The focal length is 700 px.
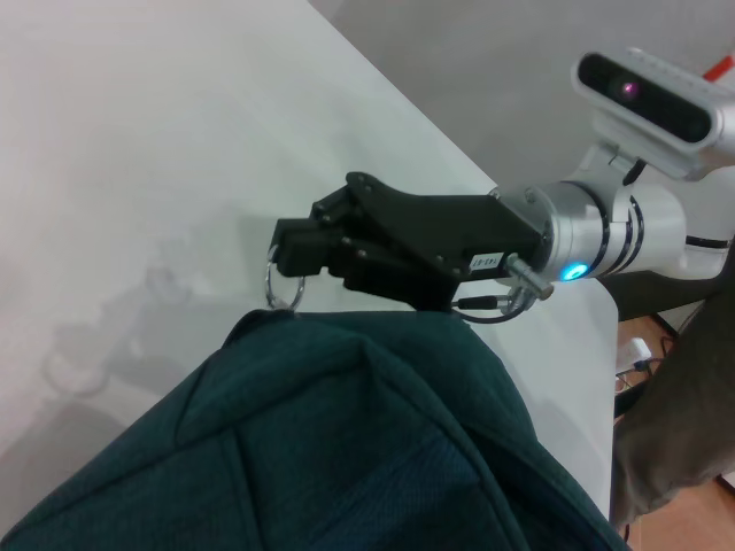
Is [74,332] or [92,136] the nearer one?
[74,332]

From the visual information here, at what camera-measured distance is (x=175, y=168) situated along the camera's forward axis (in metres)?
0.468

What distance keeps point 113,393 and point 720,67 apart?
156.2 cm

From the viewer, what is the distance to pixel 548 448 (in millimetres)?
554

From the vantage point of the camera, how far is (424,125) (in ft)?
2.440

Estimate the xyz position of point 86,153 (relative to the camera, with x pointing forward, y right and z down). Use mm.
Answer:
(427, -166, -76)

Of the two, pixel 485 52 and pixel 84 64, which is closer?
pixel 84 64

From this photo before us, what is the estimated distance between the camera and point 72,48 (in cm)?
47.2

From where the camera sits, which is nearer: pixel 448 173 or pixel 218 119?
pixel 218 119

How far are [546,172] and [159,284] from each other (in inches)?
57.64

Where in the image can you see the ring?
[284,288]

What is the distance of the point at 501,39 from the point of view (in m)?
1.561

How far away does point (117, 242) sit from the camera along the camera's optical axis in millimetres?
403

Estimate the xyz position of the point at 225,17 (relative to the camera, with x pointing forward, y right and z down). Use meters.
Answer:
(0.614, -0.117, -0.228)

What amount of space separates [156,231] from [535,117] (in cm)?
138.0

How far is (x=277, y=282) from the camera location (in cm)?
46.5

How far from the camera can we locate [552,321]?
68.3 centimetres

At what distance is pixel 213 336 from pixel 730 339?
0.795 metres
